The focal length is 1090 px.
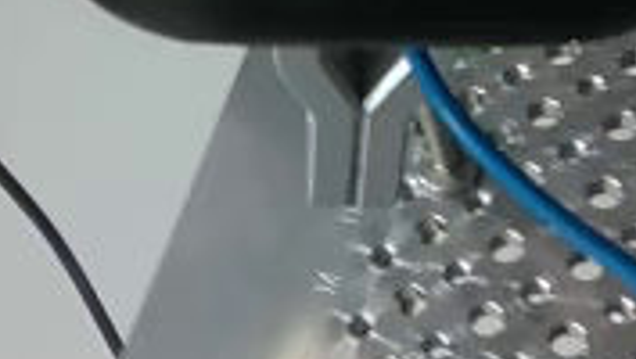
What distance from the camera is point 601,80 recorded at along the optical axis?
0.297 meters

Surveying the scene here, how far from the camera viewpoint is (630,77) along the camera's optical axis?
11.66 inches

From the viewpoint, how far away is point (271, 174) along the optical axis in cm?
31.0

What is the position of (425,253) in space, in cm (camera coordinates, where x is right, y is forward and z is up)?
(2.8, 28.9, -1.9)

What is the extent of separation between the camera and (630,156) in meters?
0.286

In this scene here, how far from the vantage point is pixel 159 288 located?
0.993ft

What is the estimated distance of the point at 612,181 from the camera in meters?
0.285

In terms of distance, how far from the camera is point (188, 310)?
29.8 centimetres

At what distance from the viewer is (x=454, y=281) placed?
286 millimetres

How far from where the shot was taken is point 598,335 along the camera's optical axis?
0.884 feet
